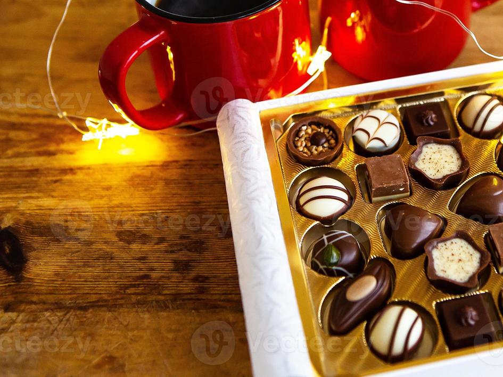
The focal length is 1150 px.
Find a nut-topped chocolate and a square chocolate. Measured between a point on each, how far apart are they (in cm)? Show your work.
Nut-topped chocolate: pixel (361, 296), depth: about 45.6 cm
Square chocolate: pixel (470, 321), depth: about 44.9 cm
Difference across the image: about 4.4 cm
Depth difference = 45.6 - 44.9 = 0.7 cm
Straight-line distance = sqrt(difference across the image^2 + depth difference^2) = sqrt(4.4^2 + 0.7^2) = 4.5 cm
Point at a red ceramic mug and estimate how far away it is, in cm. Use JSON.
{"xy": [216, 41], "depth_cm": 49.1}
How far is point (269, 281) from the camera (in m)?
0.454
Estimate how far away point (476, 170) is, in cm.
50.4
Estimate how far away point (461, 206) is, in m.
0.489
